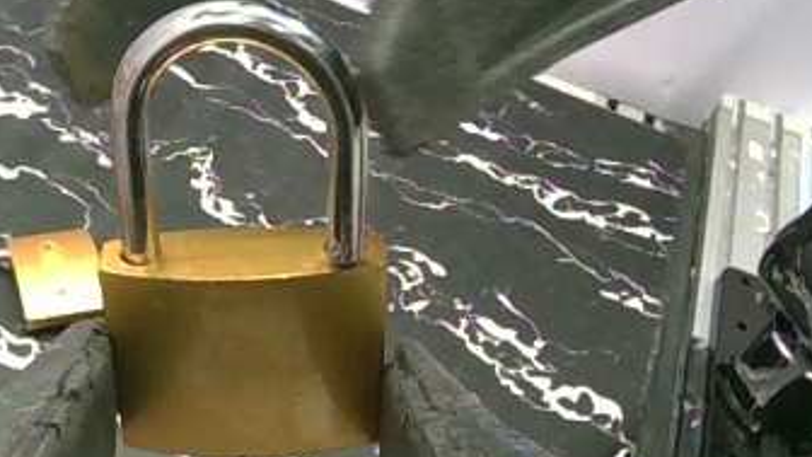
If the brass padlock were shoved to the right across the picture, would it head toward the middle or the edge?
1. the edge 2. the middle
2.
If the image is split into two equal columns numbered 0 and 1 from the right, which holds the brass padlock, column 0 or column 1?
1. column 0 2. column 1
2.
